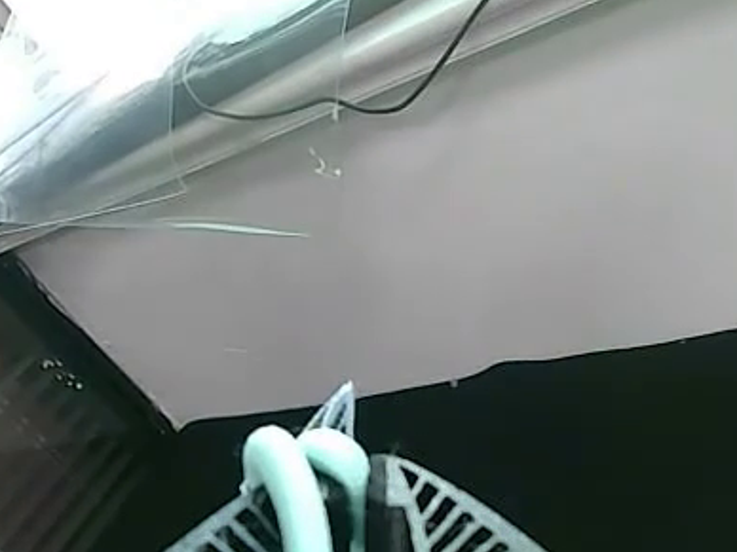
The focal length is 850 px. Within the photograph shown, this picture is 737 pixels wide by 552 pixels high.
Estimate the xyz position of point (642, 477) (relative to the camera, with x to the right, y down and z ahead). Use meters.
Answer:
(0.165, 0.120, 0.498)

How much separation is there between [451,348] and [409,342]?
35mm

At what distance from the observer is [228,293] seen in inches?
28.19

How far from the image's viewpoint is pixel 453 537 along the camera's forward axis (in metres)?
0.11

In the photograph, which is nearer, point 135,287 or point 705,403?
point 705,403

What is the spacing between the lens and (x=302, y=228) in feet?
2.06

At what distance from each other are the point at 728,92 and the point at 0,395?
65.0 cm

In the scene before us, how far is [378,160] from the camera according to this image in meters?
0.55

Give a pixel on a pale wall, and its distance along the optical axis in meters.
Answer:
[646,175], 0.491 meters

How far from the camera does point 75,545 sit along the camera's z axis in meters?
0.80

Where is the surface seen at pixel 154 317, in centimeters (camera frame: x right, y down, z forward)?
(-19.1, 3.8, 77.8)

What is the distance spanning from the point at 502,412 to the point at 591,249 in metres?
0.15

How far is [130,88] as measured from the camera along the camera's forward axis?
585mm

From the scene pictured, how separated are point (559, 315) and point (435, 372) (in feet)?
0.44

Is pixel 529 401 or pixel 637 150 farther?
pixel 529 401

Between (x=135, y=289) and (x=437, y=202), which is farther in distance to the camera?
(x=135, y=289)

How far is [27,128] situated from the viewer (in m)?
0.63

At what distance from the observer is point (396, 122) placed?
526 millimetres
